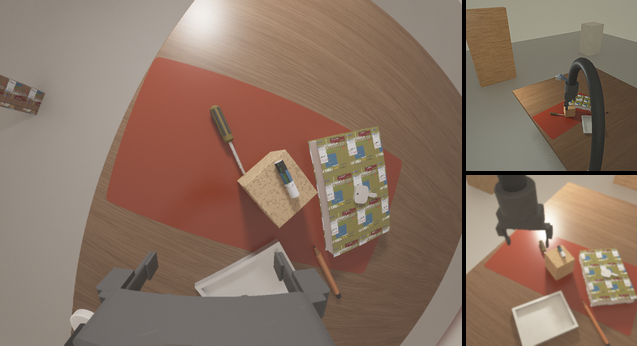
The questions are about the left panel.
Depth to the pencil near (x=327, y=273), please. -> 310 mm
depth of pixel (x=229, y=53) -> 287 mm
depth of the battery near (x=287, y=178) -> 225 mm
Work out whether the book near (x=339, y=183) or the box near (x=275, y=188) is the more distant one. -> the book
How far into the scene is the screwdriver near (x=224, y=132), counting from the camera? -> 279 mm
